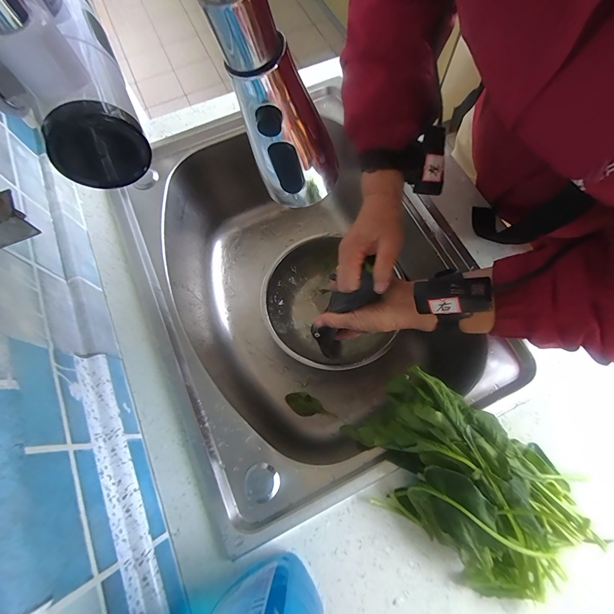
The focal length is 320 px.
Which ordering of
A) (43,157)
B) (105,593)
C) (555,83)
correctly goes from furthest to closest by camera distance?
(43,157)
(105,593)
(555,83)

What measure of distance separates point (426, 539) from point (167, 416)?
30.3cm

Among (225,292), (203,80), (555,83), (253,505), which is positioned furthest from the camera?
(203,80)

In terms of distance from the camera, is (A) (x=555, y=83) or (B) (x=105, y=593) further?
(B) (x=105, y=593)

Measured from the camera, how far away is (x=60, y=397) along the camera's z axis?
0.973 feet

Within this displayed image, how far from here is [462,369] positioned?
38.9 cm

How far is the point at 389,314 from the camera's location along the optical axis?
37.8cm

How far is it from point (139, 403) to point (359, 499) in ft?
0.885

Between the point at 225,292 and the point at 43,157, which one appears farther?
the point at 225,292

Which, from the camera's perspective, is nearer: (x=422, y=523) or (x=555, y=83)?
(x=555, y=83)

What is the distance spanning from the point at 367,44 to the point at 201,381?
0.408 m

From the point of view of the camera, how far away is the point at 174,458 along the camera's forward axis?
0.357m

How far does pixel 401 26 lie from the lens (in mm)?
308

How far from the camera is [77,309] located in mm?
381

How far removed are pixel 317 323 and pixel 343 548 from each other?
0.249m

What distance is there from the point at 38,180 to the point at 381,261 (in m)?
0.459

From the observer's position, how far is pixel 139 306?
425 mm

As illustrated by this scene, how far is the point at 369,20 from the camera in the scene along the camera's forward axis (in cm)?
32.3

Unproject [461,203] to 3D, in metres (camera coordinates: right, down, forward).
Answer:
(0.222, -0.148, 0.458)

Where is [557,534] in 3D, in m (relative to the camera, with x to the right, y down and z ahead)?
(0.233, 0.212, 0.290)

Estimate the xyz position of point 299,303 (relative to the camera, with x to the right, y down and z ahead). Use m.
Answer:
(-0.012, -0.006, 0.594)

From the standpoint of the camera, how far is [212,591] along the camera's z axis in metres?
0.313

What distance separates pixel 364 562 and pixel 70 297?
42.9cm
